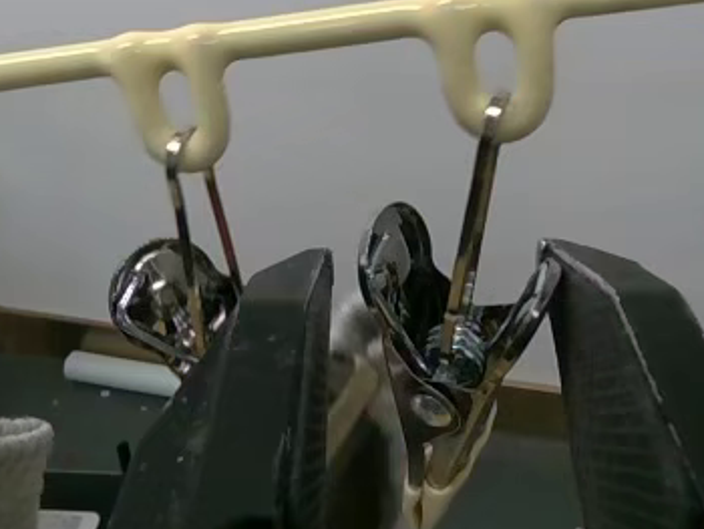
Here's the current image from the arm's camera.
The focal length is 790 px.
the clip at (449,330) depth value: 11.9 centimetres
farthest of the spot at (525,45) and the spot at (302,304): the spot at (525,45)
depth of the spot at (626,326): 7.7 centimetres
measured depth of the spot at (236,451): 6.5 centimetres
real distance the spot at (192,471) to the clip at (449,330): 6.1 centimetres
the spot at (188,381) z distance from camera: 7.7 centimetres
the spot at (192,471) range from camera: 6.5 centimetres
